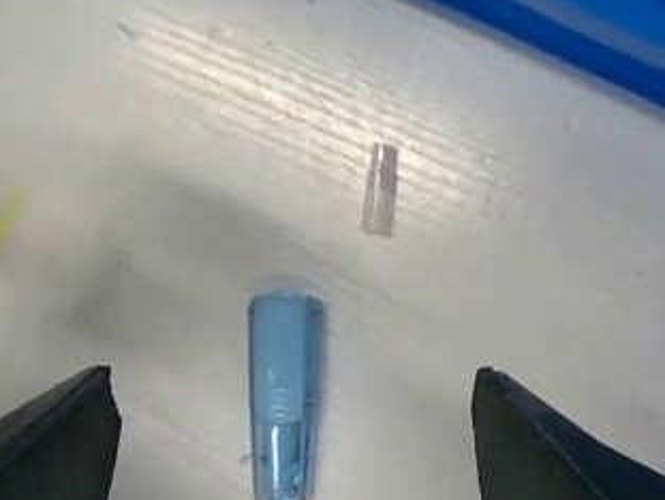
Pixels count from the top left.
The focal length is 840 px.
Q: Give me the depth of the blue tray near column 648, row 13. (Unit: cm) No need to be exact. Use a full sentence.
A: The z-distance from the camera to the blue tray near column 648, row 13 is 22 centimeters.
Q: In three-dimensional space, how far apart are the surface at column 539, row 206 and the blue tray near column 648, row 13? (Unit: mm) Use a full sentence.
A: A straight line from the surface at column 539, row 206 to the blue tray near column 648, row 13 would be 97 millimeters long.
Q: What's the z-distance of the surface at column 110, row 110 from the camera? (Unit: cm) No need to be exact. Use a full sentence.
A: The surface at column 110, row 110 appears at a camera distance of 34 centimeters.
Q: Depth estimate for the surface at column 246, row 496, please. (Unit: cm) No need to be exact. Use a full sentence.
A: The camera sees the surface at column 246, row 496 at a depth of 33 centimeters.
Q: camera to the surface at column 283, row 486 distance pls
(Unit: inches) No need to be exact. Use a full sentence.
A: The surface at column 283, row 486 is at a depth of 12 inches.
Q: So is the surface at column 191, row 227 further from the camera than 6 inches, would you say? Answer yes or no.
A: yes
